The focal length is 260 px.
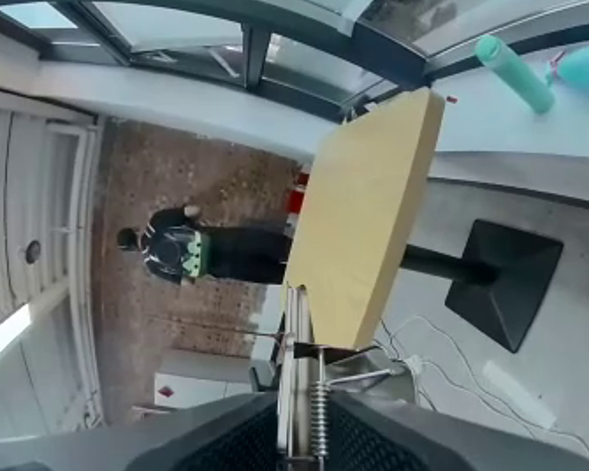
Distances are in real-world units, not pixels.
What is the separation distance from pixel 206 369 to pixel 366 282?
3.37 m

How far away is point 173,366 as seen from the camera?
9.754ft

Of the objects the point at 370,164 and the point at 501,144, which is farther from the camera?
the point at 501,144

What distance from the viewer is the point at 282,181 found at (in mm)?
3098

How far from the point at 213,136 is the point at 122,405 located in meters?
4.26

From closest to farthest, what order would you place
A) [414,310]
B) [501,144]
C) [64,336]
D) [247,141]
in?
[501,144]
[414,310]
[247,141]
[64,336]

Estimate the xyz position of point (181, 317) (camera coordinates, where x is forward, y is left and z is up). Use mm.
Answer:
(3277, 1499, -1060)

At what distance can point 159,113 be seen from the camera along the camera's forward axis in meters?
1.78

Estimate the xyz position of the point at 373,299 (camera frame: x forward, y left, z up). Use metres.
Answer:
(0.410, -0.128, -0.103)

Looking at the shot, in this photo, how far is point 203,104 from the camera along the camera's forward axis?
171.9 cm

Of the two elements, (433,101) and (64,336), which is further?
(64,336)

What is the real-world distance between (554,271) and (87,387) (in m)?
4.78

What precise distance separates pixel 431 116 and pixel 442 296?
1.03m

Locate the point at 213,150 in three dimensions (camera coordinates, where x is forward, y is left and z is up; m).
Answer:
(2.899, 0.907, 0.965)

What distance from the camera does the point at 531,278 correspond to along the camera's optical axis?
0.73 metres

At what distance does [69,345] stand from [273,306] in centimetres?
308.4

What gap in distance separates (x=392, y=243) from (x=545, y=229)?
811 mm

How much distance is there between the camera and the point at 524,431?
0.57 metres

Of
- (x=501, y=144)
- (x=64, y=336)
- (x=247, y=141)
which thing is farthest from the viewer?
(x=64, y=336)

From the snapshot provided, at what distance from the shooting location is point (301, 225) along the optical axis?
95.1 centimetres

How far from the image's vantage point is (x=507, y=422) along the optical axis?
0.64 m

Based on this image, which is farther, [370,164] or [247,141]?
[247,141]

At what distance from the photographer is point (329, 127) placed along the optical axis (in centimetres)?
190.5
